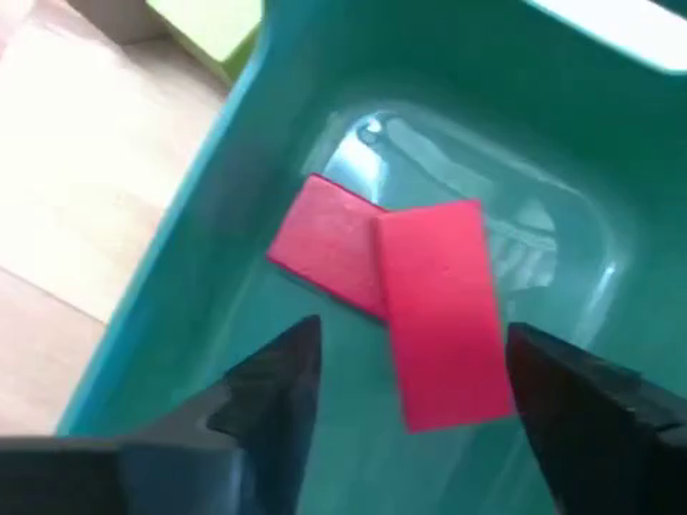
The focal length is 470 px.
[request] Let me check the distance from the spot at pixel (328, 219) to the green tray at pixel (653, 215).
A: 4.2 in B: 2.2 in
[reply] A
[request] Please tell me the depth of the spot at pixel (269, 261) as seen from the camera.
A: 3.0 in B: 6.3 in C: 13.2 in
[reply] B
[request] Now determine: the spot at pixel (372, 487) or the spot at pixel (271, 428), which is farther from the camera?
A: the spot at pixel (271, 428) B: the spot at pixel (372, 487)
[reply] B
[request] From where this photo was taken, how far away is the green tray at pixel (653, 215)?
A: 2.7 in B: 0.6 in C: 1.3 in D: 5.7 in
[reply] D
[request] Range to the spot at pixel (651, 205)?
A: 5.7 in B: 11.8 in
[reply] A
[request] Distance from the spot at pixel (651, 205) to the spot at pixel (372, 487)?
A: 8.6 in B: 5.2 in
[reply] B
